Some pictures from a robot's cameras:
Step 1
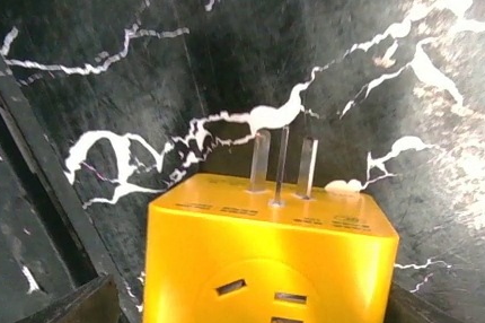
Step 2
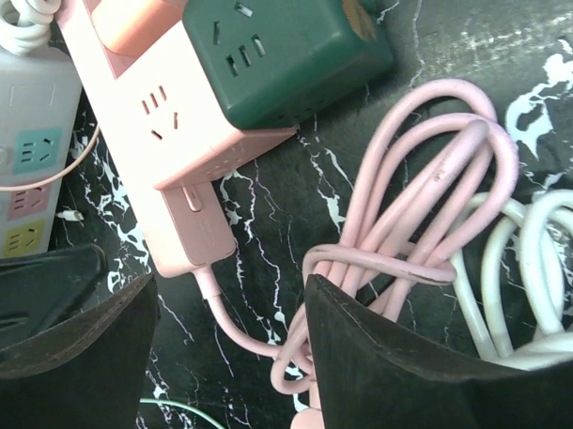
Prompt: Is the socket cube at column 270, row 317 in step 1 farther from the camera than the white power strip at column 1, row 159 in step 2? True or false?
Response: false

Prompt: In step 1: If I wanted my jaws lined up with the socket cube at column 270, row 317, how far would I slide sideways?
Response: right 0.3 inches

